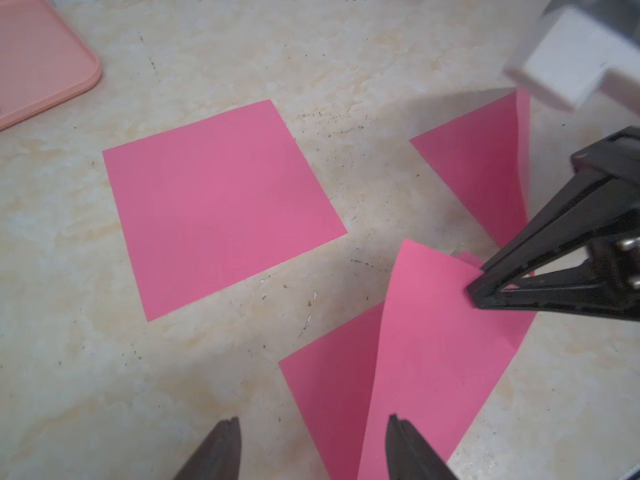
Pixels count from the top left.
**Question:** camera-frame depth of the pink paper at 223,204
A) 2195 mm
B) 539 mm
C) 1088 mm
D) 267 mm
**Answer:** D

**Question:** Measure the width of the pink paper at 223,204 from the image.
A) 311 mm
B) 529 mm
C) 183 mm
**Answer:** C

